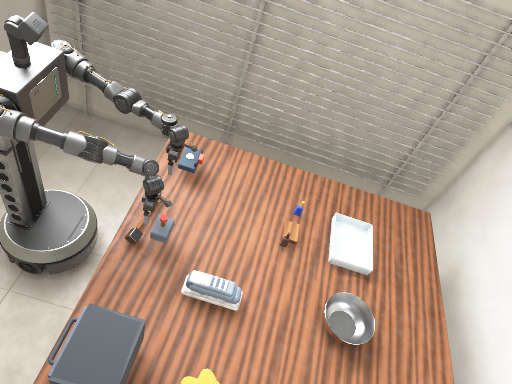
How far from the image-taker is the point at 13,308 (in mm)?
2321

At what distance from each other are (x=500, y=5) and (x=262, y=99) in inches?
63.17

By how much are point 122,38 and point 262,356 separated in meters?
2.37

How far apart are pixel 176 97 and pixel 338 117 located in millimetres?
1302

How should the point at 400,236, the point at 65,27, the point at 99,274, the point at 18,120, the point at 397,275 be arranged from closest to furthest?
the point at 18,120 < the point at 99,274 < the point at 397,275 < the point at 400,236 < the point at 65,27

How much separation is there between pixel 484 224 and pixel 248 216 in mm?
1670

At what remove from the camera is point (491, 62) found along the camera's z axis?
8.229 feet

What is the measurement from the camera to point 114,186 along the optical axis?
3.06 meters

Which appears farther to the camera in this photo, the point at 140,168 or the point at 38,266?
the point at 38,266

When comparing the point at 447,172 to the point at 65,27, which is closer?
the point at 65,27

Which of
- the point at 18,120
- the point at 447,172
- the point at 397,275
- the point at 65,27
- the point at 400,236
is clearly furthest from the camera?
the point at 447,172

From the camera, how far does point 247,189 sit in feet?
7.84

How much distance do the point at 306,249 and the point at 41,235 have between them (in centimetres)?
159.2

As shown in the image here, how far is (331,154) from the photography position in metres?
3.30

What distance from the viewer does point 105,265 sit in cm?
185.4

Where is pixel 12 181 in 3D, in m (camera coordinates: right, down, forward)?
(-1.278, -0.055, 2.065)

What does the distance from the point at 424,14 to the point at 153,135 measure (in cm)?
231.3

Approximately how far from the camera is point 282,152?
3387 millimetres

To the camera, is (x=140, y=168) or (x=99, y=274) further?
(x=99, y=274)

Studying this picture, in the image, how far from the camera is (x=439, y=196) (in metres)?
3.40

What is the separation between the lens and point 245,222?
222.6 cm

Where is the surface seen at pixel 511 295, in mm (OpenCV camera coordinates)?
(1470, 596, 2265)

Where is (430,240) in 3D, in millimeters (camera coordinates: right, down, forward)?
(1115, 310, 2514)
